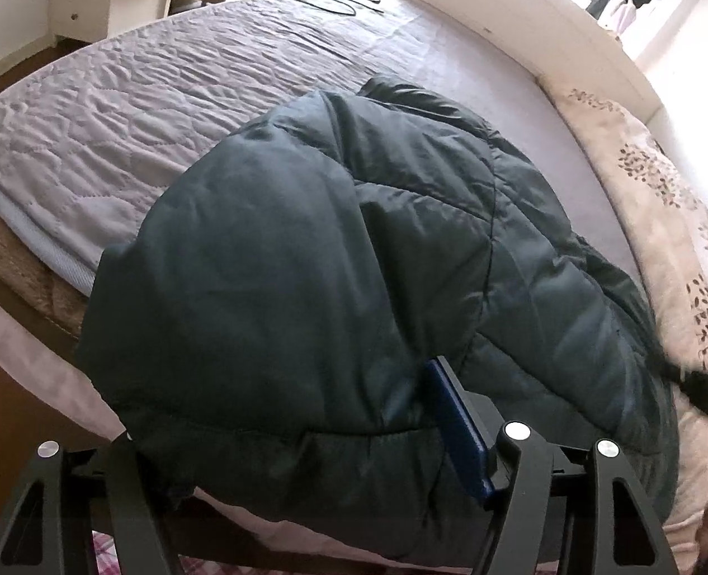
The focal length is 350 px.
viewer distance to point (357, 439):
4 in
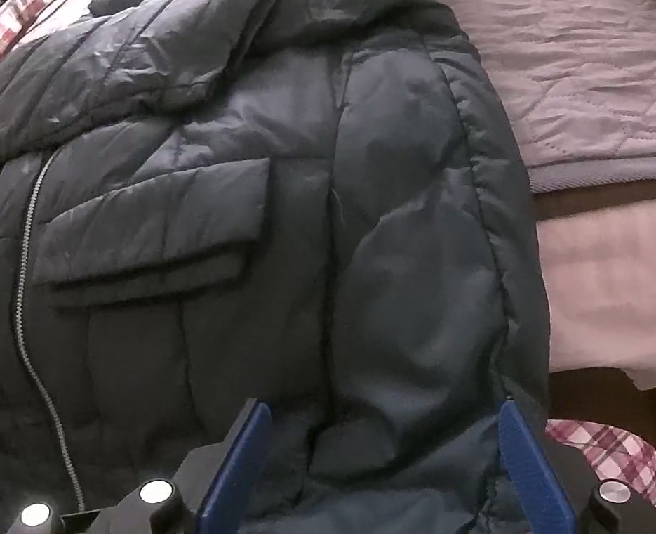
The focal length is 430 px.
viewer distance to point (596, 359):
7 in
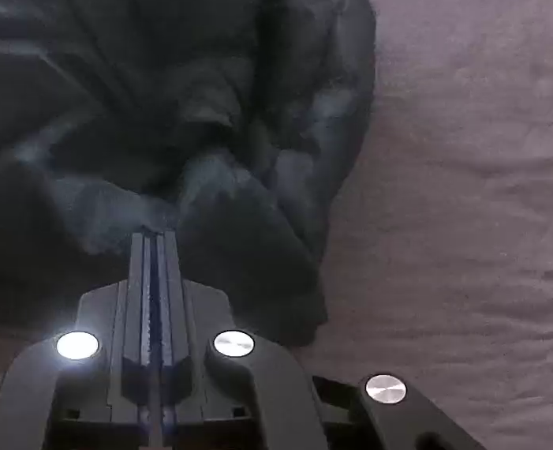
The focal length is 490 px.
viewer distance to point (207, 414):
3 in
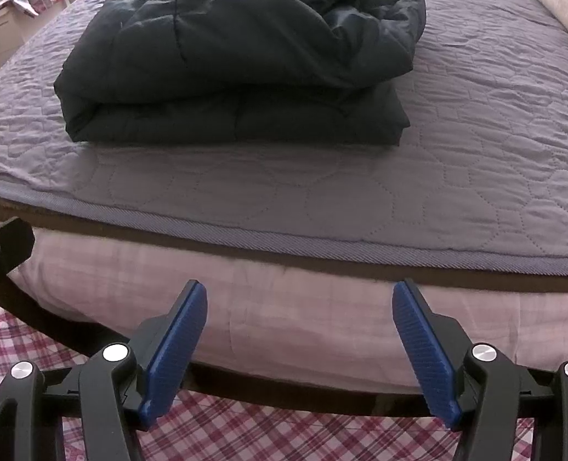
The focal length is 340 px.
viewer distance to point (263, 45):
7 in
